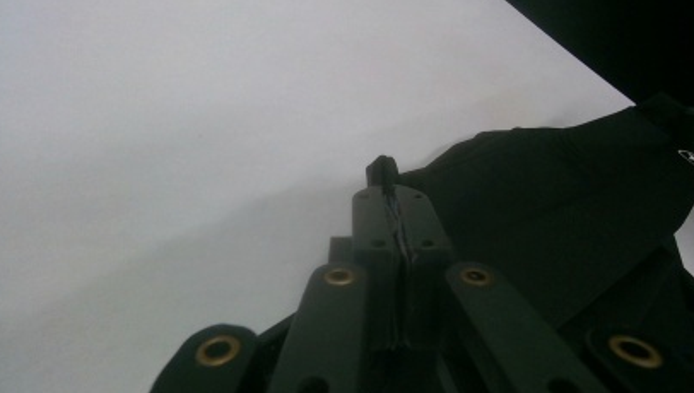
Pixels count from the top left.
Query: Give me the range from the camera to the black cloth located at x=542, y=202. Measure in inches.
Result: roughly 8.5 inches
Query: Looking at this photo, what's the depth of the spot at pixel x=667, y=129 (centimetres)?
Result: roughly 28.1 centimetres
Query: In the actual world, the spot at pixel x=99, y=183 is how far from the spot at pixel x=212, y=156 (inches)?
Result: roughly 1.8 inches
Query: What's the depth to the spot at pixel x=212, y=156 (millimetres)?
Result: roughly 167 millimetres
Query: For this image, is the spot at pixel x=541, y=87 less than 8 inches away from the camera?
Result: no
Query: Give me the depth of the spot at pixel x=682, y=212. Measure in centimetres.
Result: roughly 24.0 centimetres
